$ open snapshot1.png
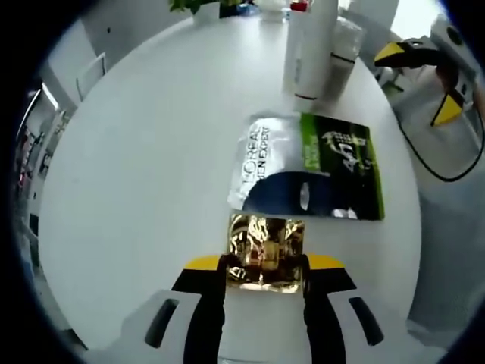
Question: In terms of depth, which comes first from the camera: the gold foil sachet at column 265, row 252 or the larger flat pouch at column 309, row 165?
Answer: The gold foil sachet

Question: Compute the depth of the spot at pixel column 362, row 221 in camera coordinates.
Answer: About 12.9 cm

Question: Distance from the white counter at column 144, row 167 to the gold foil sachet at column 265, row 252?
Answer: About 16.3 cm

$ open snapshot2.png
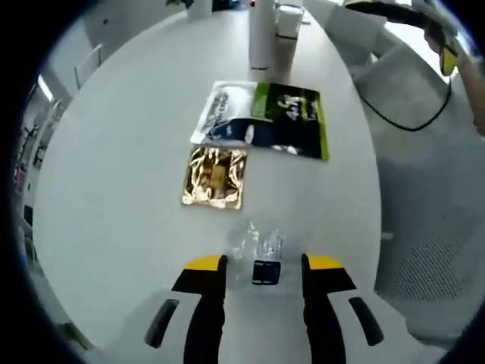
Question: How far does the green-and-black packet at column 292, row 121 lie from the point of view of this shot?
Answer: About 18.1 cm

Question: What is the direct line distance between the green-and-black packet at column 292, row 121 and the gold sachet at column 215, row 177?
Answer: About 11.1 cm

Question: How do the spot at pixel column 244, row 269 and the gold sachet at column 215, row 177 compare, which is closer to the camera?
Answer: The spot at pixel column 244, row 269

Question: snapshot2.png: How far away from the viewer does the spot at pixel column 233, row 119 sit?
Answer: About 17.9 cm

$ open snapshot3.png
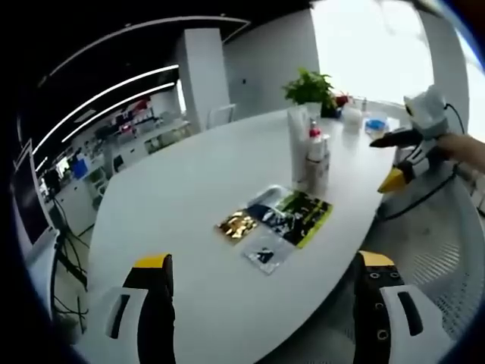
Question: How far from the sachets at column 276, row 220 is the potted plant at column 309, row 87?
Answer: About 95.3 cm

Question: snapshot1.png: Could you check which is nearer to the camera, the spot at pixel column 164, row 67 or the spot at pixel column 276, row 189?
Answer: The spot at pixel column 276, row 189

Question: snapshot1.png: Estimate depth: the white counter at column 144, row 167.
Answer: About 15.5 cm

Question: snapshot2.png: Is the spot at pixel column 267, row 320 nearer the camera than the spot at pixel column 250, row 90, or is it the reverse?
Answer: The spot at pixel column 267, row 320

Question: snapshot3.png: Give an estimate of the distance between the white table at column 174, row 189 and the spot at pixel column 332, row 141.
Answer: About 62.4 cm

